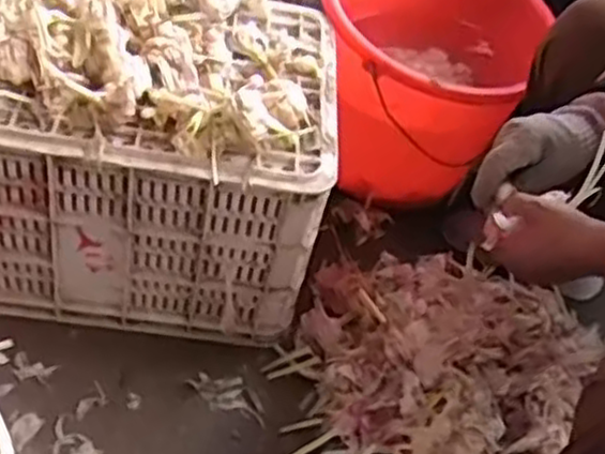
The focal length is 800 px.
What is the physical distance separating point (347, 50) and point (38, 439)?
59.7 centimetres

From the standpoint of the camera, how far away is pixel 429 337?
967 mm

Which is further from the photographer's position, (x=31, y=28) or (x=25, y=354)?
(x=25, y=354)

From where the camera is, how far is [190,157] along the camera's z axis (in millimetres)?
837

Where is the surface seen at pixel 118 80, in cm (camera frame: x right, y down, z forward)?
(-19.1, -15.2, 83.9)

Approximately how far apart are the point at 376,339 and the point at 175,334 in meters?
0.256

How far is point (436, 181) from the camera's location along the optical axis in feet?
3.771

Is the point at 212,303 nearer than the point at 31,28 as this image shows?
No

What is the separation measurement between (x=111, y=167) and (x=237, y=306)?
25.7 centimetres

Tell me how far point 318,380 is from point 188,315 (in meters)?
0.183

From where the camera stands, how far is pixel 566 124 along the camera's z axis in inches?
29.77

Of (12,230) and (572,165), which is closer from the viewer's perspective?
(572,165)

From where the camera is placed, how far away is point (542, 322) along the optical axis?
1.074 m

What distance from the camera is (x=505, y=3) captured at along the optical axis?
1.138m

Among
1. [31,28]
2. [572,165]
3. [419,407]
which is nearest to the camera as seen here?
[572,165]

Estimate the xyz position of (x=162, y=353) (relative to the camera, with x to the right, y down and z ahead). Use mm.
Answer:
(-179, 162, 1023)

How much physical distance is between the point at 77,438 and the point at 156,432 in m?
0.090

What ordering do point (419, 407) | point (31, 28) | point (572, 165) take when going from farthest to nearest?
point (419, 407) > point (31, 28) > point (572, 165)

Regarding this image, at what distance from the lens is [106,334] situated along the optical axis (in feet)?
3.326

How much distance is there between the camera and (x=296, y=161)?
0.867 m

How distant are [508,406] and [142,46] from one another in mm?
607

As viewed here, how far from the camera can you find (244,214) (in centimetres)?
88.8

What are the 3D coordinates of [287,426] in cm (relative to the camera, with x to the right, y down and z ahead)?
(-1.8, 24.5, 98.0)
